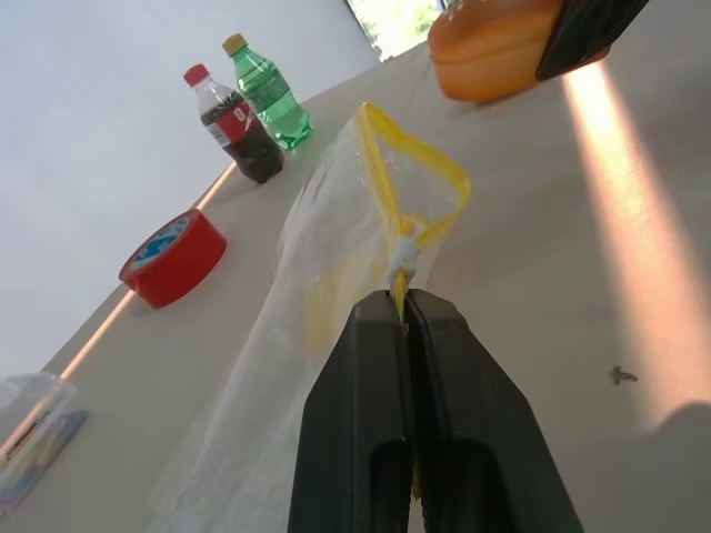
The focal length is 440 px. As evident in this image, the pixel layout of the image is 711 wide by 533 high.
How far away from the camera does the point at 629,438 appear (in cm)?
12.8

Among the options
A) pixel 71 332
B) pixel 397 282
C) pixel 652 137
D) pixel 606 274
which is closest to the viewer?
pixel 397 282

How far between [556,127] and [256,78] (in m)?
0.39

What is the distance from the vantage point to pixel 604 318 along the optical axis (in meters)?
0.16

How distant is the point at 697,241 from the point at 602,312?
0.04 m

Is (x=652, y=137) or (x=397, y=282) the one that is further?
(x=652, y=137)

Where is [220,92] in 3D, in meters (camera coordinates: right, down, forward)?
(-0.155, -0.206, 0.504)

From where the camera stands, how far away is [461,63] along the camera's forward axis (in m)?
0.33

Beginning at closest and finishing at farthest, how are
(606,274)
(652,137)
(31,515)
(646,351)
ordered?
(646,351)
(606,274)
(652,137)
(31,515)

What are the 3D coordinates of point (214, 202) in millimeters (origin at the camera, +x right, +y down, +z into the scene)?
(-198, -96, 622)

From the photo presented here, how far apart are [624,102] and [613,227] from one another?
11.1cm

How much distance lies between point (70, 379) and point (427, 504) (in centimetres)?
48.2

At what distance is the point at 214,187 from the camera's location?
688 mm

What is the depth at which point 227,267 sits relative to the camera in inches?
16.76

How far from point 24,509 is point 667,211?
420mm

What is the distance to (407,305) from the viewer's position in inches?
3.52

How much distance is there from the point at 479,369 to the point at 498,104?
1.069 ft

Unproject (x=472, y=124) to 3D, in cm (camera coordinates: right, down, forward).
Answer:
(9.3, -11.4, 34.2)

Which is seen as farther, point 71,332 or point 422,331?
point 71,332

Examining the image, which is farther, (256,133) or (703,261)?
(256,133)

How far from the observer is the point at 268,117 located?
57.0 cm

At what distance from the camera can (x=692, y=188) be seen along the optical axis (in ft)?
0.59

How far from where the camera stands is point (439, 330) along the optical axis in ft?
0.25
